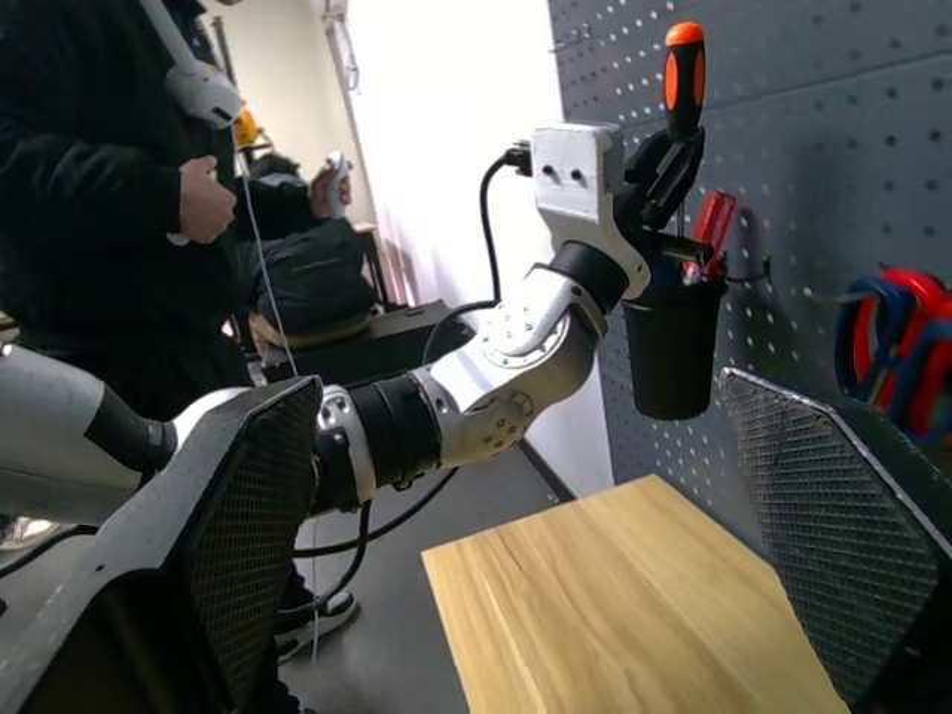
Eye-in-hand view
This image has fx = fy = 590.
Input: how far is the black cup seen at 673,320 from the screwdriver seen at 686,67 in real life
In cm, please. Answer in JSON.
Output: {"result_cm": 16.8}
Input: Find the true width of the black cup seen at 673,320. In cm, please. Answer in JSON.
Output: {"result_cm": 6.5}
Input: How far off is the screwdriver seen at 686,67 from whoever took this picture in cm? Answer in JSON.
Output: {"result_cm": 33.3}
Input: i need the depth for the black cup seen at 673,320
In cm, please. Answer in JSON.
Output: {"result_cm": 42.4}
